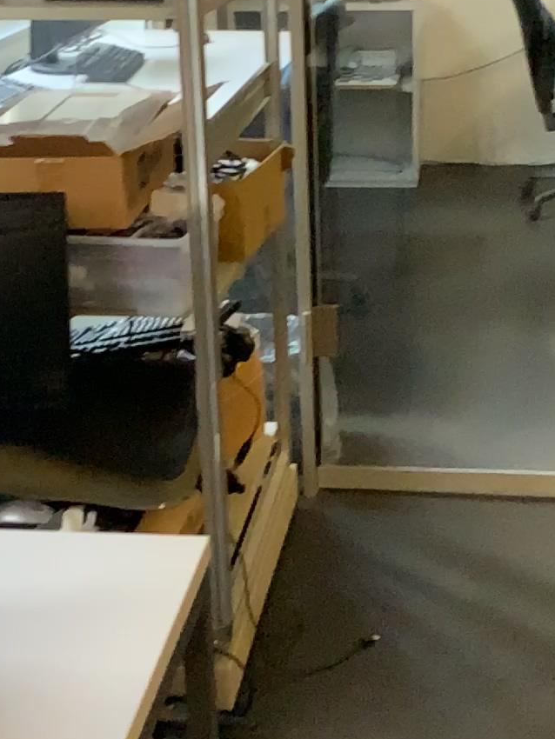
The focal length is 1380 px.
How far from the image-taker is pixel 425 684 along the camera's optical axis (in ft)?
8.33

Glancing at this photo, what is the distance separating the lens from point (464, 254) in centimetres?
489

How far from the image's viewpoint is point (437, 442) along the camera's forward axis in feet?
11.1

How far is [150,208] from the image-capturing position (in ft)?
7.94

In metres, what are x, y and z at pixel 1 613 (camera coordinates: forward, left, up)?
(1.42, 0.28, -0.24)

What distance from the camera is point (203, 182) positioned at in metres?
2.45

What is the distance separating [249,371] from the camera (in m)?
2.99

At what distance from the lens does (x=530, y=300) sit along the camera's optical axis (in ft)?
14.2

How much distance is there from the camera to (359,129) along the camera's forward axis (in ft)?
9.69

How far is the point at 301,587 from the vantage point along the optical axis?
2.88 meters
